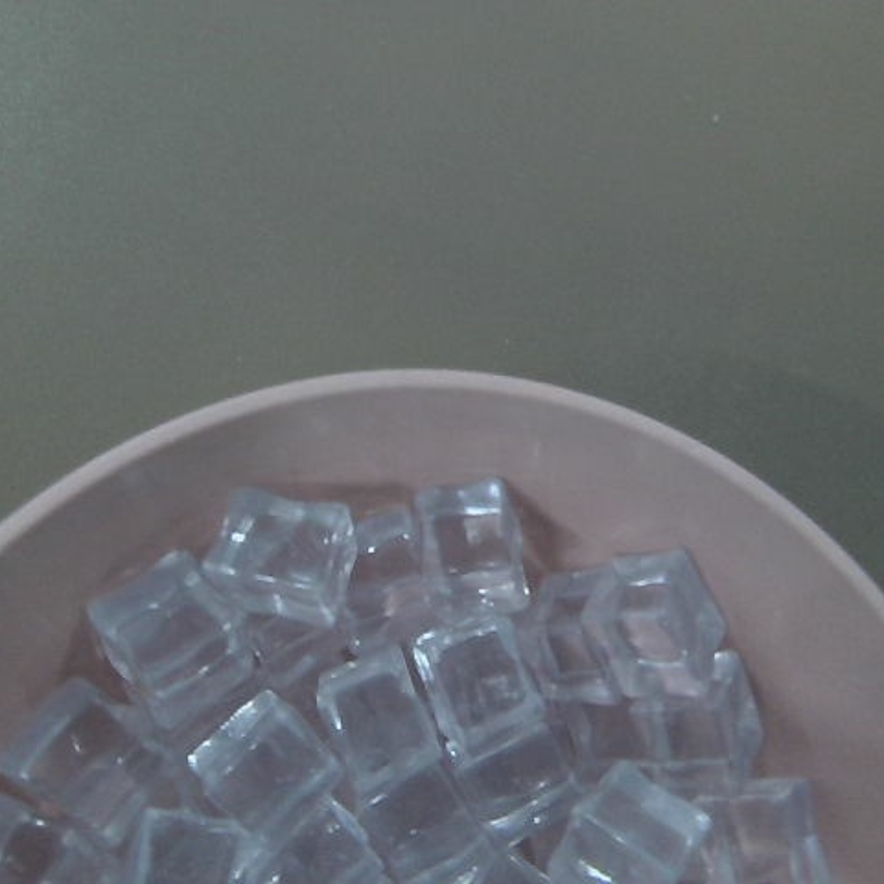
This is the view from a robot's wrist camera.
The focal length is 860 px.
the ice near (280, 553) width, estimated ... 28 mm
